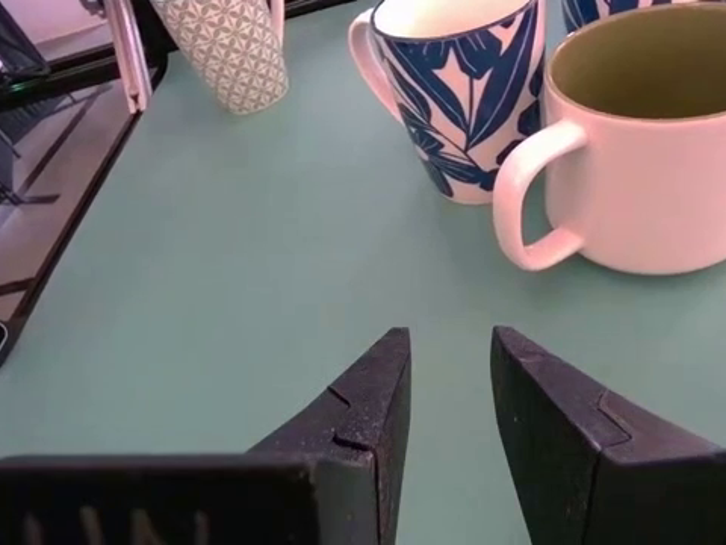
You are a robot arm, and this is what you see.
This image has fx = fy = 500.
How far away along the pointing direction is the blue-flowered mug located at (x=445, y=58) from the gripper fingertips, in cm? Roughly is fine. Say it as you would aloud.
fourteen centimetres
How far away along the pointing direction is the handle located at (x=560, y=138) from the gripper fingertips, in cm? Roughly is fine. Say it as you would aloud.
ten centimetres
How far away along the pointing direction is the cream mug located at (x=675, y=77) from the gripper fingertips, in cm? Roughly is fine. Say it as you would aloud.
sixteen centimetres
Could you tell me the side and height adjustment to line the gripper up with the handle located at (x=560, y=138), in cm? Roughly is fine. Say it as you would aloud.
four centimetres right / four centimetres up
